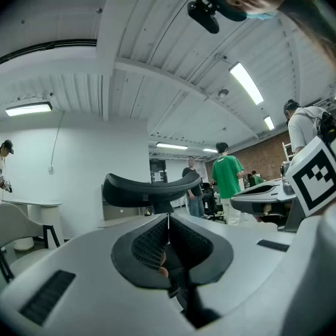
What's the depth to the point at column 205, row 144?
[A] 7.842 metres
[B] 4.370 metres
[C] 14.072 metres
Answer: B
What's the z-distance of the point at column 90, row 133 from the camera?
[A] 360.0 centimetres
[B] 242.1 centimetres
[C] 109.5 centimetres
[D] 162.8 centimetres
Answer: D
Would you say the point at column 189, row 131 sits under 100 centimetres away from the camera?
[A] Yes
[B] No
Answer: B
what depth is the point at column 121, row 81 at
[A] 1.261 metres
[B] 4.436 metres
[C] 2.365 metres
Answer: A
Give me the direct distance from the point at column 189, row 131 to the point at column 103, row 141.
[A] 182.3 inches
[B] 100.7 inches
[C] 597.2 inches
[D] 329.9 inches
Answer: B
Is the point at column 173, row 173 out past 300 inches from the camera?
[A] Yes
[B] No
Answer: B
